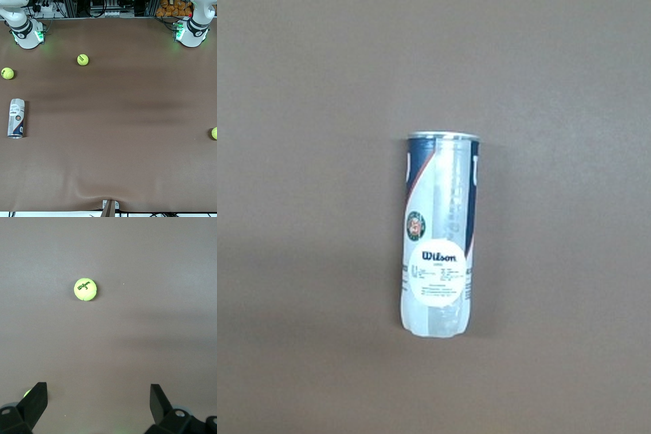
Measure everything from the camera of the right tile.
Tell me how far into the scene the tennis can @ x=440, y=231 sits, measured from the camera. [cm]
52.1 cm.
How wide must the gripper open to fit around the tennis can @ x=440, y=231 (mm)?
69 mm.
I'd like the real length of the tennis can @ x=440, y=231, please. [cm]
20.6 cm.
